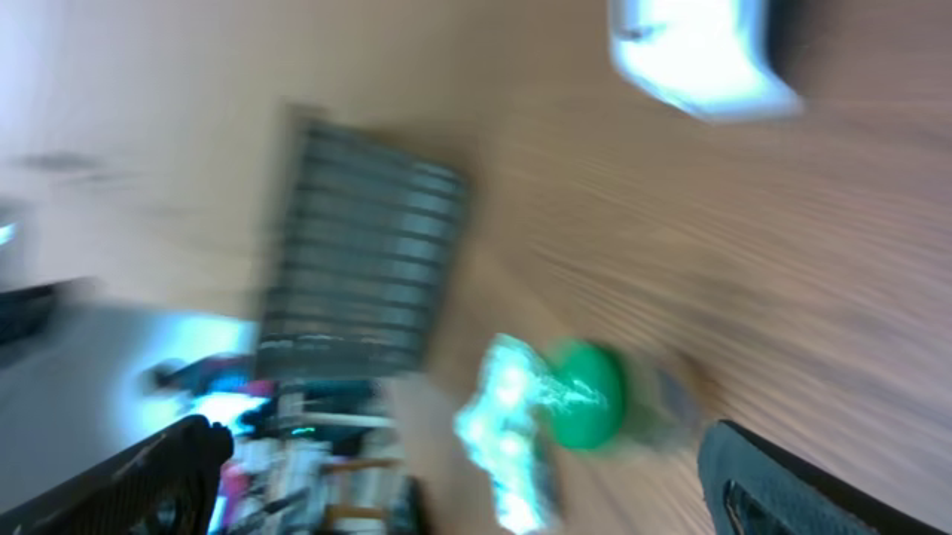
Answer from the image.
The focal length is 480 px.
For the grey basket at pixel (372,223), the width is 9.6 inches.
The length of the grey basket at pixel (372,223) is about 13.7 inches.
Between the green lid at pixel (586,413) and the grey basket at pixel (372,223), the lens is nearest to the green lid.
